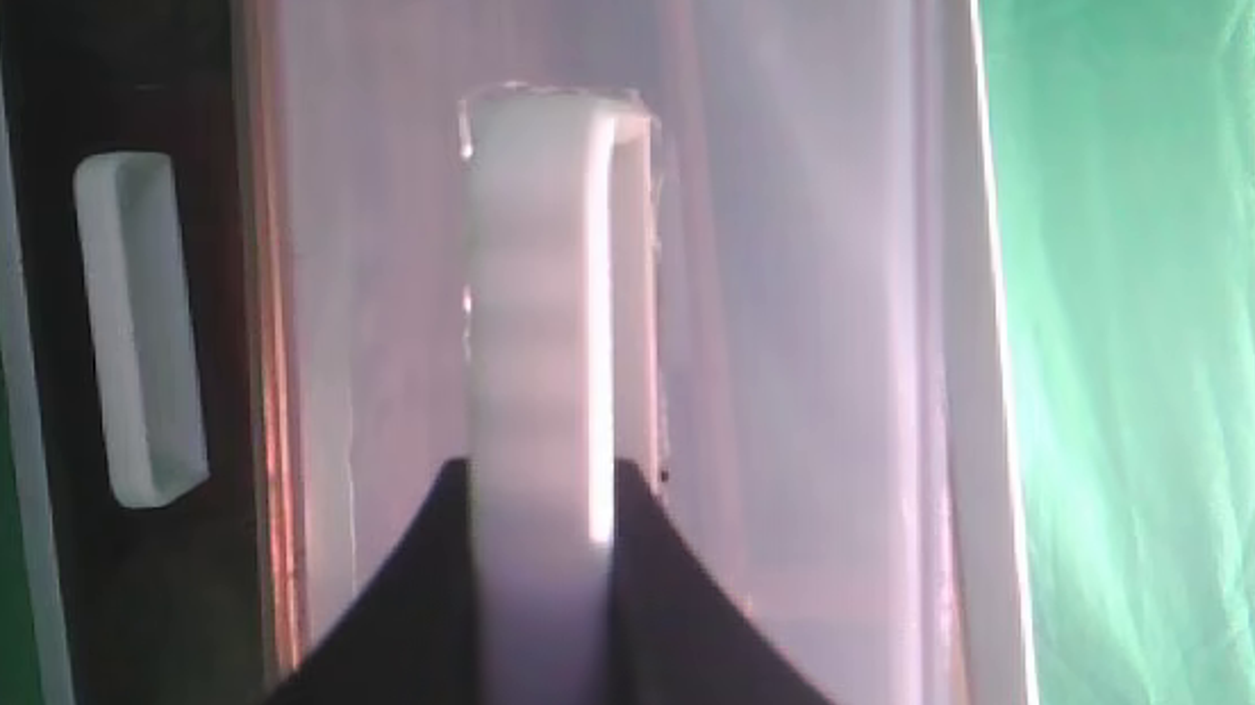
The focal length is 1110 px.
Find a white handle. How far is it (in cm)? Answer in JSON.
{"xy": [128, 187], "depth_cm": 35.9}
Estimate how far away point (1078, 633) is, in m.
0.512
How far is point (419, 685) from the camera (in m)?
0.074
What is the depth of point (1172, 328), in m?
0.506
